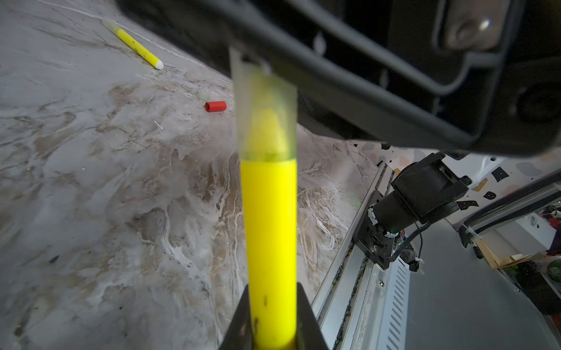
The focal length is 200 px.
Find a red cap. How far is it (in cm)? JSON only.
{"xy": [217, 106], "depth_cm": 36.7}
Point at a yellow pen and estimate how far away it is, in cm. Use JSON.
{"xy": [112, 26], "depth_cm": 36.7}
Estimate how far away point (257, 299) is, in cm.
6.0
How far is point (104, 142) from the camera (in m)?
0.232
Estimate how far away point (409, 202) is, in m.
0.321
